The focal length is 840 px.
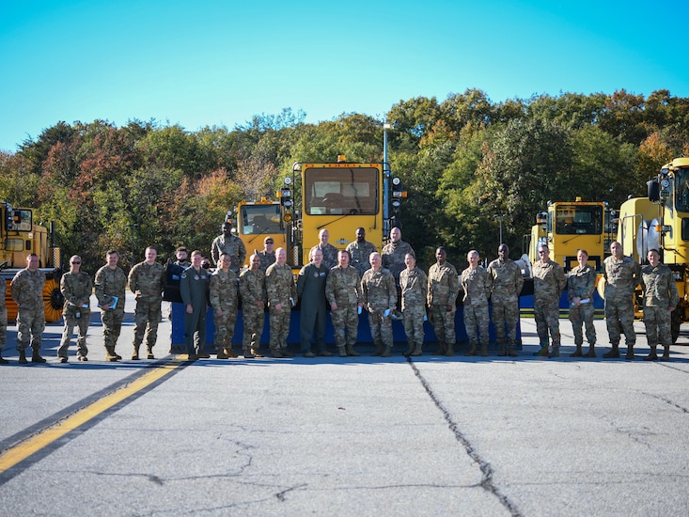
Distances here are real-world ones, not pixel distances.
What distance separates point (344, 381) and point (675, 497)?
574cm

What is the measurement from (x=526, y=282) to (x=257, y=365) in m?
4.97

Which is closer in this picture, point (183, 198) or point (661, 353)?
point (661, 353)

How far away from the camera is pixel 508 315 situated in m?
14.0

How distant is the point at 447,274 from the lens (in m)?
13.9

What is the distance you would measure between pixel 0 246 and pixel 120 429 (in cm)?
1754

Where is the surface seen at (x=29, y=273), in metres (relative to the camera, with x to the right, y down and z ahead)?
(-4.83, 0.22, 12.87)

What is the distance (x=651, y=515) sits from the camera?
4787 millimetres

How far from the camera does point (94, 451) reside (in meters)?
6.35

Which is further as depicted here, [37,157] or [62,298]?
[37,157]

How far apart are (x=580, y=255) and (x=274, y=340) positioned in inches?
209

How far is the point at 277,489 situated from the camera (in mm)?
5351

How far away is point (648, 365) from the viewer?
1243 cm

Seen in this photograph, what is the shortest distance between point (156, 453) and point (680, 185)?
43.0ft

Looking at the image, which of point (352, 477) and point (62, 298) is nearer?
point (352, 477)

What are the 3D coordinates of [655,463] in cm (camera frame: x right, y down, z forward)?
(222, 147, 604)

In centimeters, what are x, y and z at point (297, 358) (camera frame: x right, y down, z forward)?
(-76, 161, 1355)

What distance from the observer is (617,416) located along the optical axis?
311 inches

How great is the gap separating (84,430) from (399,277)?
27.1ft

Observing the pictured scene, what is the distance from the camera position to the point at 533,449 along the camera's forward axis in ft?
21.3

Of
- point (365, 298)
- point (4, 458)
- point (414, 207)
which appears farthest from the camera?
point (414, 207)

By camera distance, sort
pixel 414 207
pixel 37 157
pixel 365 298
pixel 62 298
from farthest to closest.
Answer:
1. pixel 37 157
2. pixel 414 207
3. pixel 62 298
4. pixel 365 298

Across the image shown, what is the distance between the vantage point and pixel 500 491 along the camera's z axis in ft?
17.4
